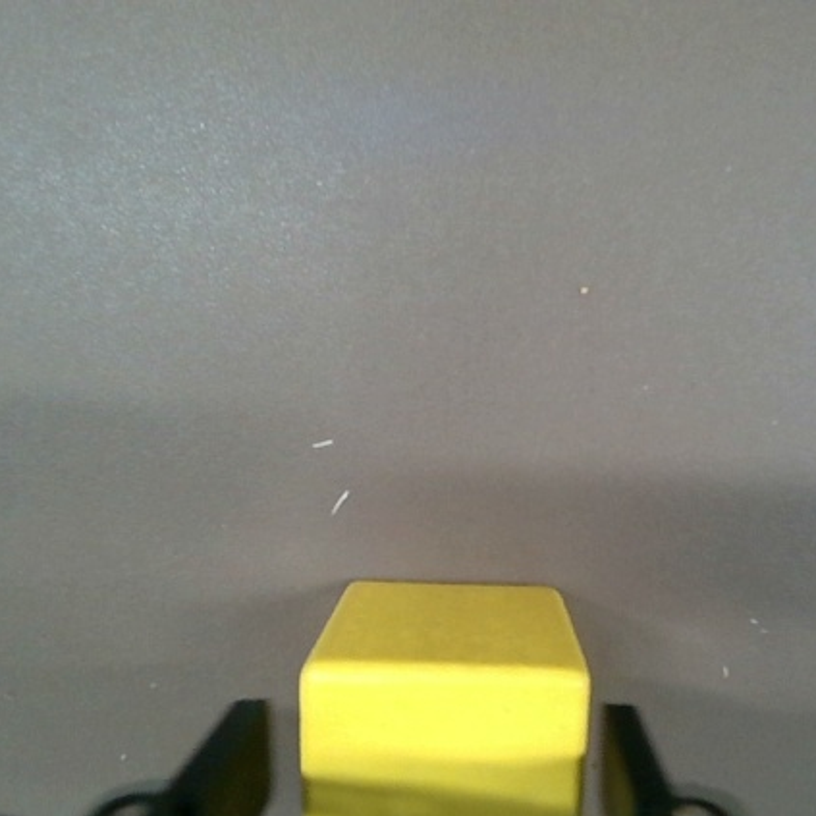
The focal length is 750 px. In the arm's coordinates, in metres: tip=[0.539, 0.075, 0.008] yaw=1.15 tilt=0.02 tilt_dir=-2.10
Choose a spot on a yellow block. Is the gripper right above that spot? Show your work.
Yellow block: at (444, 693)
Where the gripper would land: (441, 737)
Error right in the image ≈ 0.004 m
Error up in the image ≈ 0.029 m
Image right, in the arm's axes = (cos(yaw), sin(yaw)) = (cos(1.15), sin(1.15)) = (0.408, 0.913)
Image up, in the arm's axes = (-sin(yaw), cos(yaw)) = (-0.913, 0.408)
Move = error right × image right + error up × image up = 0.004 × (0.408, 0.913) + 0.029 × (-0.913, 0.408) = (-0.025, 0.015) m
New position = tip + move = (0.539, 0.075) + (-0.025, 0.015) = (0.514, 0.090) m
Length of the move = √((-0.025)² + 0.015²) = 0.029 m
Lined up (within 0.02 m)? 0.029 ≥ 0.02, so no
